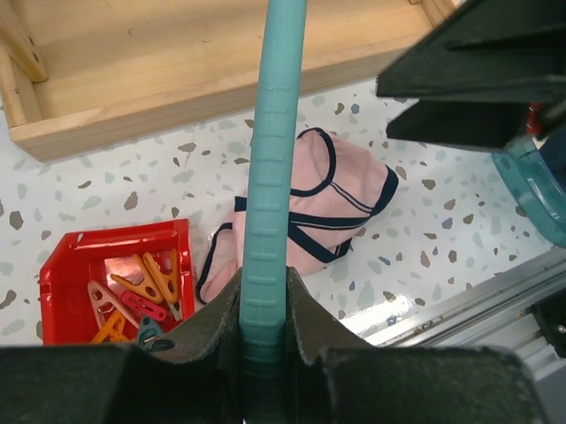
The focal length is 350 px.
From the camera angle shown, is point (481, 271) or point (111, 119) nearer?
point (111, 119)

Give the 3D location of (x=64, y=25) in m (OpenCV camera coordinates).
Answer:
(-0.272, -0.230, 0.413)

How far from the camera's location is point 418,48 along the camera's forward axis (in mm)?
169

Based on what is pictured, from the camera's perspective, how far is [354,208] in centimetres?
42.1

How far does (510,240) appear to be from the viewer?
1.487ft

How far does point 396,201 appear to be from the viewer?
43.8 centimetres

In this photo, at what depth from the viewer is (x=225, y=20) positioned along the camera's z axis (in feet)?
1.480

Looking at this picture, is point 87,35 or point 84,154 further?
point 87,35

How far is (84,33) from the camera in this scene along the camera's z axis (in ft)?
1.359

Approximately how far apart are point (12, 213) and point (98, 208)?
8.5 cm

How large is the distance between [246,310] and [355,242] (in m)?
0.340

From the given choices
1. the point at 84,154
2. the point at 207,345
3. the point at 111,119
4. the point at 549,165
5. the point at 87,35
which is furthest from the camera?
the point at 549,165

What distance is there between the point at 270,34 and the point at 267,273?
0.061 metres

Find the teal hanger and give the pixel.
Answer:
(275, 132)

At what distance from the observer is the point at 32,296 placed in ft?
1.135

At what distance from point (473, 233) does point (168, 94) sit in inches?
16.06

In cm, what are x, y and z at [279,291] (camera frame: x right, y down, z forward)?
(-0.2, 2.0, 8.8)

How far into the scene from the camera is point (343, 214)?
0.415 m
